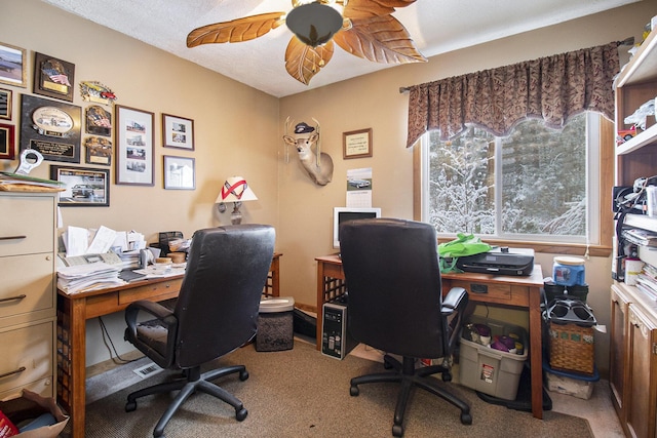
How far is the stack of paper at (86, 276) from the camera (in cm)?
163.0
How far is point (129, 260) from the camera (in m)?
2.061
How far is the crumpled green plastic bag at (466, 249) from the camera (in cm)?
202.7
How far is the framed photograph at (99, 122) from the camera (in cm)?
215.6
